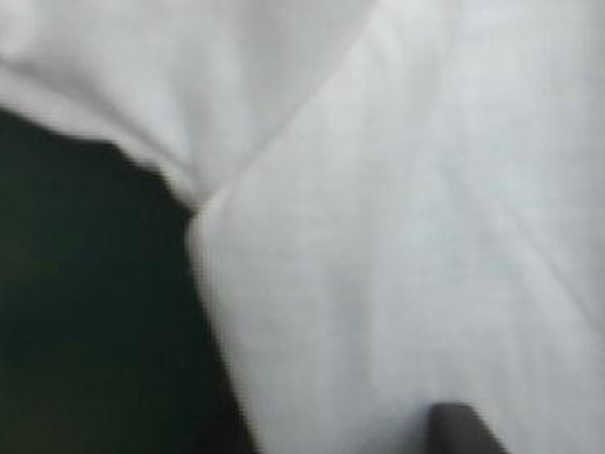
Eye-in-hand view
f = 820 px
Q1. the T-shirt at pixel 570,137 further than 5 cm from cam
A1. yes

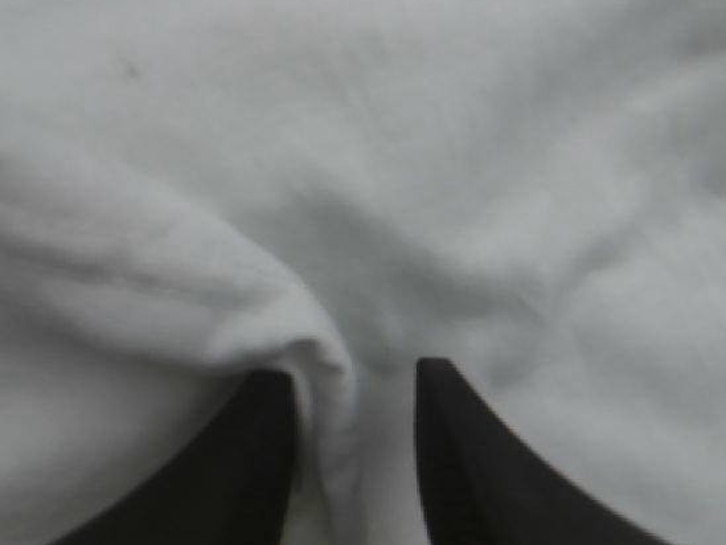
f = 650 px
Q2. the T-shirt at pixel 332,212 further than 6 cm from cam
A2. yes

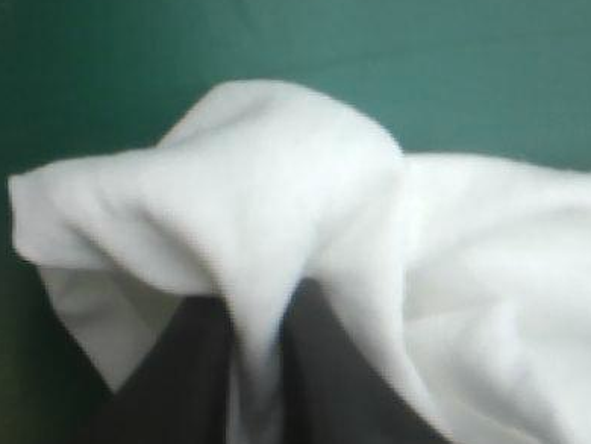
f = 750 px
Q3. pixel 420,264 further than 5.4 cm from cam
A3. yes

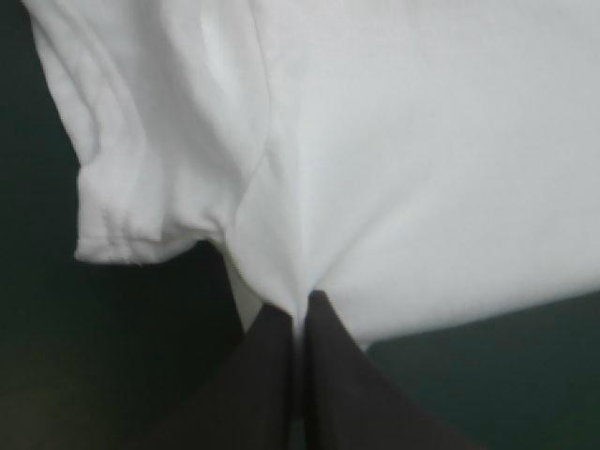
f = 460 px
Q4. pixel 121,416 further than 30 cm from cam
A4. no

